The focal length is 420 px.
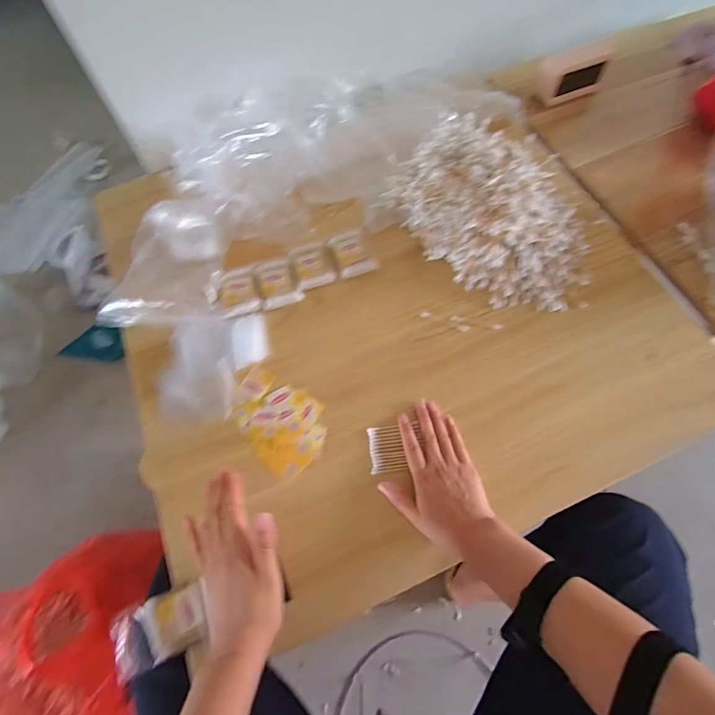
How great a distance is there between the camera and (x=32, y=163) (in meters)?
2.13

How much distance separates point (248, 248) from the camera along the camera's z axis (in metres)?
0.65

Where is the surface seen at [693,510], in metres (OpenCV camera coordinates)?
(0.820, 0.371, 1.030)

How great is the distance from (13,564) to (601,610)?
134.8cm

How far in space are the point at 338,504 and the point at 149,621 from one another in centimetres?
24.0

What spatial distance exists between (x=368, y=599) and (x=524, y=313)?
0.43 metres

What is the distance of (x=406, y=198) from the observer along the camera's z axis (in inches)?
25.62

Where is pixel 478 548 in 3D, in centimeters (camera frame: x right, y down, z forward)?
(12.5, 19.5, 43.9)

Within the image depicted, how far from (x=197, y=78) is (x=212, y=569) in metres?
0.74

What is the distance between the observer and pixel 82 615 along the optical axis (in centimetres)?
79.1

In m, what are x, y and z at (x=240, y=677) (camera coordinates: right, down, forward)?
(-0.097, 0.266, 0.363)

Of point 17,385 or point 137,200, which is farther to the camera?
point 17,385

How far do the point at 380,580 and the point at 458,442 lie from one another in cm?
18.4

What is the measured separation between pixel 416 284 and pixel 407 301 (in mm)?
33

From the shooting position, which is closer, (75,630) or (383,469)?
(383,469)

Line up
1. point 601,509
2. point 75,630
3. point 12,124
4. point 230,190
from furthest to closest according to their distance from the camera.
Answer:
point 12,124, point 75,630, point 230,190, point 601,509

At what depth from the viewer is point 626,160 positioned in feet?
2.82

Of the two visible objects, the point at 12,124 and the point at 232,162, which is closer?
the point at 232,162

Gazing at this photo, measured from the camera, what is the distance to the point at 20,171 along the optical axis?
2.08 metres

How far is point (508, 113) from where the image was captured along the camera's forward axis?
740mm

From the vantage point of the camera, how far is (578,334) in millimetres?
618

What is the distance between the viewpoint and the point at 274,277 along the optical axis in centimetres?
63.4

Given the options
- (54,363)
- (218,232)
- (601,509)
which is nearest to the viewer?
(601,509)
